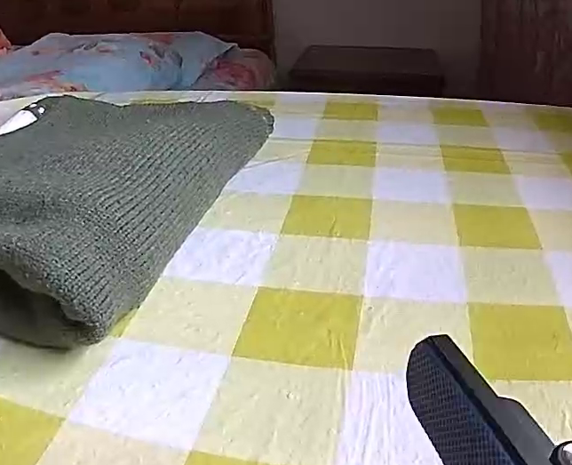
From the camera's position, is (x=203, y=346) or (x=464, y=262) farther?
(x=464, y=262)

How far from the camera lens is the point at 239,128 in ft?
1.293

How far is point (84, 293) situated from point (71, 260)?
16 millimetres

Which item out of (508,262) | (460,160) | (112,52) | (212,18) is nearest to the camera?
(508,262)

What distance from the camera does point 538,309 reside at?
0.883 ft

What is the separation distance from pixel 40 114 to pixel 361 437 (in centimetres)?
34.0

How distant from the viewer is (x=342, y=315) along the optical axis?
0.904 ft

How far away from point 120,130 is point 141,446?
20.7 cm

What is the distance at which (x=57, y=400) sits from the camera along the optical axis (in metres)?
0.219

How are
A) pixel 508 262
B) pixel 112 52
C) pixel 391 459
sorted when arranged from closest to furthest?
pixel 391 459
pixel 508 262
pixel 112 52

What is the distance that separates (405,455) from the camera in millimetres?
198

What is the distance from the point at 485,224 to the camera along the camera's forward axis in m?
0.349

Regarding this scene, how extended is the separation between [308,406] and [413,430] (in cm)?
4.5

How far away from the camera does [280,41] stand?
190.6 centimetres

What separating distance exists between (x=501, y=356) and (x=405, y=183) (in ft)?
0.622

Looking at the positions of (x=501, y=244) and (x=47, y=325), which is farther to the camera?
(x=501, y=244)

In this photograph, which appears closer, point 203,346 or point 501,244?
point 203,346

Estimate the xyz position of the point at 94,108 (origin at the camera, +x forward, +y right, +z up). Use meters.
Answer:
(0.405, -0.150, 0.098)

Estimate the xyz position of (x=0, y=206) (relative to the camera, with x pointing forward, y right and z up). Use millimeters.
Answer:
(252, -145, 11)

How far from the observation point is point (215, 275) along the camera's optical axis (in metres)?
0.306

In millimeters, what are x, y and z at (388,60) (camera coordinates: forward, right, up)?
(1670, 342, 535)

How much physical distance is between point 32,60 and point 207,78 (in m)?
0.485

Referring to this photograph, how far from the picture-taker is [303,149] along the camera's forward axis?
1.535 feet
